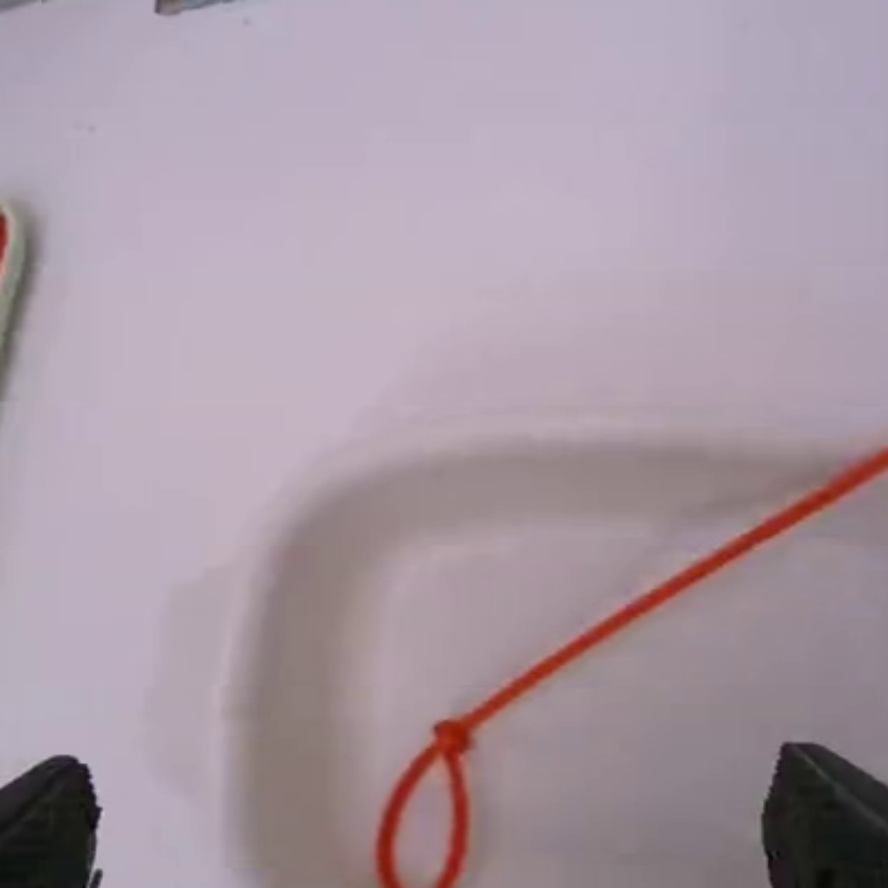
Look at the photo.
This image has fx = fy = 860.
Is the small white dish at [341, 585] at a distance of less than 3.3 inches from the tips of the gripper fingers? True or false?
false
